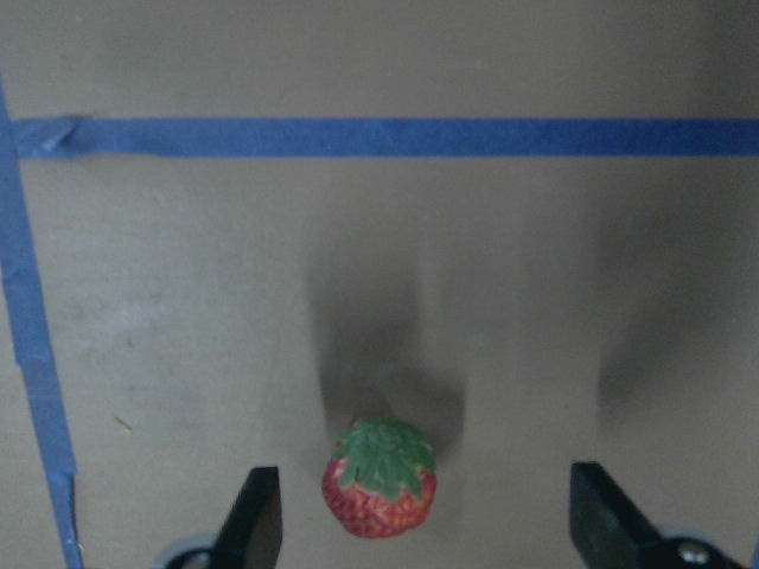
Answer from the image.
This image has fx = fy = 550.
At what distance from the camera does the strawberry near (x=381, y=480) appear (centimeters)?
14.5 cm.
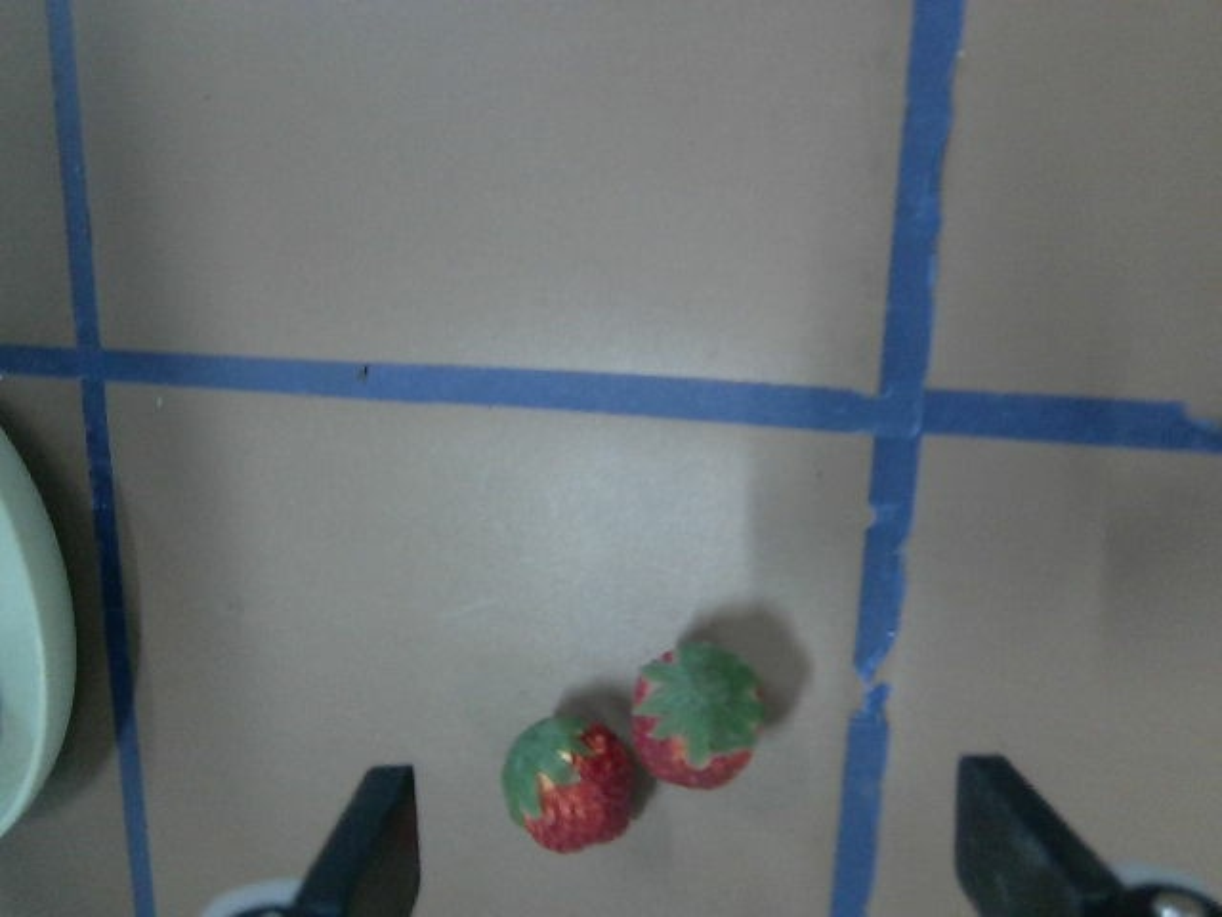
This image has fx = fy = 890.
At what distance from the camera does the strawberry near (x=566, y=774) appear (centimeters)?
21.1 cm.
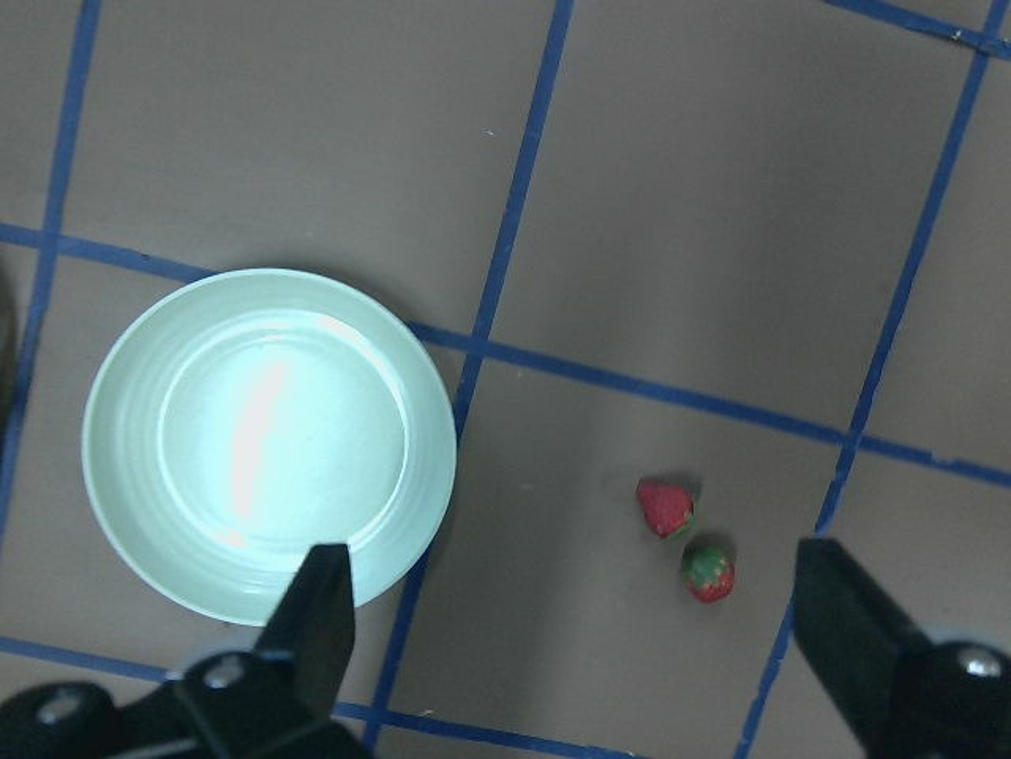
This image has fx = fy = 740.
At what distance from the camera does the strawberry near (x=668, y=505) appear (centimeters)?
42.9 cm.
